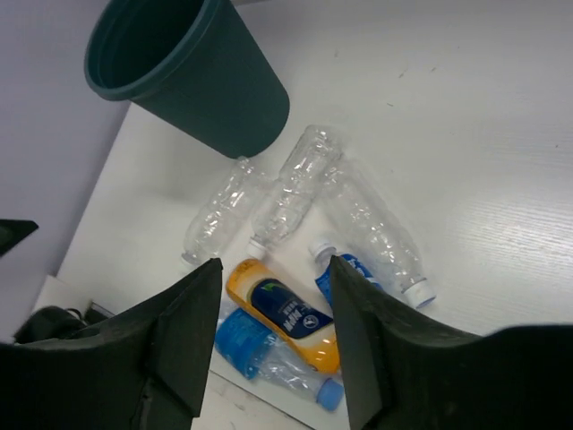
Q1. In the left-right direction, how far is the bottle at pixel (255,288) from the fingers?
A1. 3.7 centimetres left, approximately.

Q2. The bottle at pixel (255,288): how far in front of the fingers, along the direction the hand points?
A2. Around 14.5 centimetres forward.

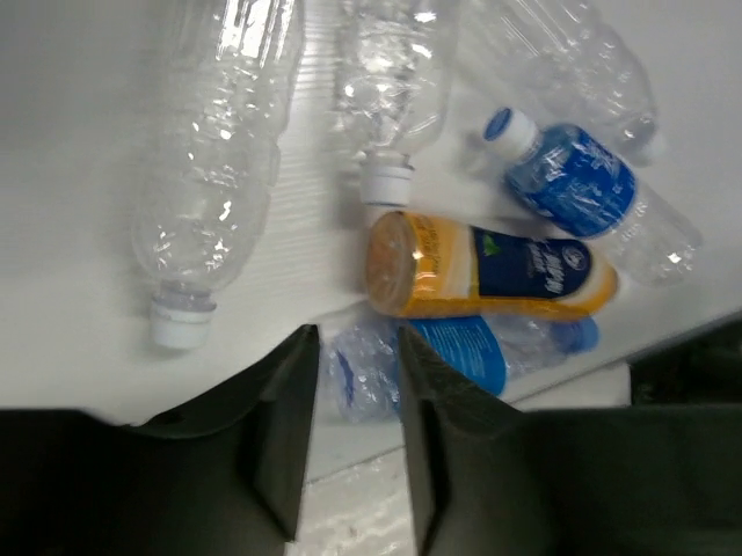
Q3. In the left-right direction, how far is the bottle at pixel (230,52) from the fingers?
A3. 7.5 centimetres left, approximately.

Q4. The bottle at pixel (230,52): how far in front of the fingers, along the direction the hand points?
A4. Around 18.2 centimetres forward.

